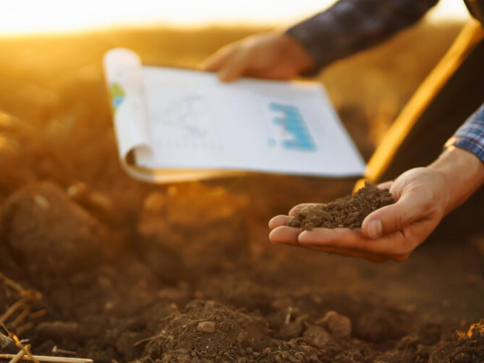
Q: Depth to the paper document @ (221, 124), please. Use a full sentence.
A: The paper document @ (221, 124) is at a depth of 68.7 cm.
